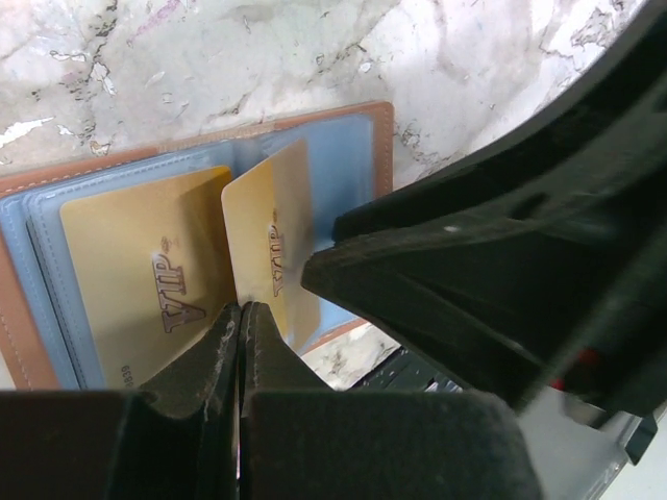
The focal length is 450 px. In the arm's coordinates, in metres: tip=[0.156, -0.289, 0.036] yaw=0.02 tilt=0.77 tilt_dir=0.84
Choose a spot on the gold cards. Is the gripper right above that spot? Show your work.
Gold cards: pixel (136, 276)
Where the gripper would land: (212, 287)
Error right in the picture ≈ -0.033 m
Error up in the picture ≈ 0.017 m
Picture right, in the arm's axes = (cos(yaw), sin(yaw)) = (cos(0.02), sin(0.02)) = (1.000, 0.020)
Picture up, in the arm's axes = (-sin(yaw), cos(yaw)) = (-0.020, 1.000)
Move = error right · picture right + error up · picture up = -0.033 · (1.000, 0.020) + 0.017 · (-0.020, 1.000) = (-0.033, 0.016) m
Goal = tip + move = (0.156, -0.289) + (-0.033, 0.016) = (0.123, -0.273) m
Distance to move = √((-0.033)² + 0.016²) = 0.037 m
Lined up (within 0.02 m)? 0.037 ≥ 0.02, so no
